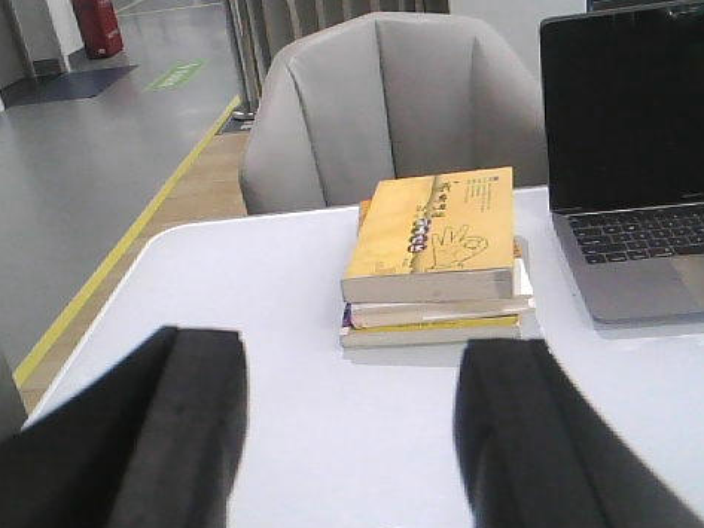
Camera-to-point at (551, 162) range? (Unit: m) Number only.
0.777
The point at (259, 240) vs the point at (320, 405): is the first one nearer the camera? Reply YES or NO.
NO
Please tell me the depth of the point at (252, 388) as seen from the camera. (Unit: m) Number only.
0.619
Can you tell me whether the point at (686, 128) or the point at (642, 397) is closer to the camera?
point at (642, 397)
